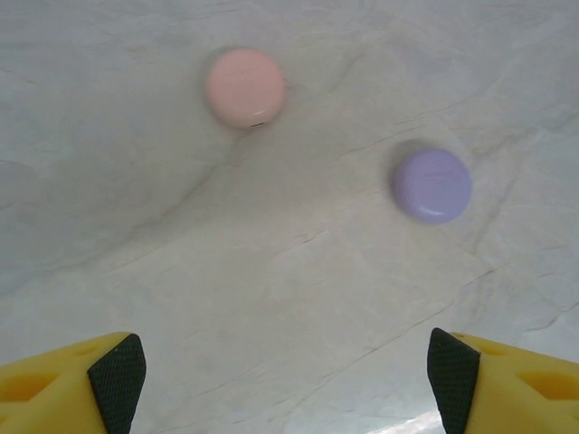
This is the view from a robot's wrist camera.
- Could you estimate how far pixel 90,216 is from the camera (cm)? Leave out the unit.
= 21.5
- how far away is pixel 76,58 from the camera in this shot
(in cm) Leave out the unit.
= 22.8
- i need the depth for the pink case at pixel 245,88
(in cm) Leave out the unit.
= 21.8
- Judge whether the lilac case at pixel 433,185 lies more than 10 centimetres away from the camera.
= yes
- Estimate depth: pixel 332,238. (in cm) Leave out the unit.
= 23.0
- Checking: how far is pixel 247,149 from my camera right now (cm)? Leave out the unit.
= 23.2
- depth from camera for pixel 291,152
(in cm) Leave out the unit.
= 23.5
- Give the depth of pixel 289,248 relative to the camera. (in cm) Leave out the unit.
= 22.6
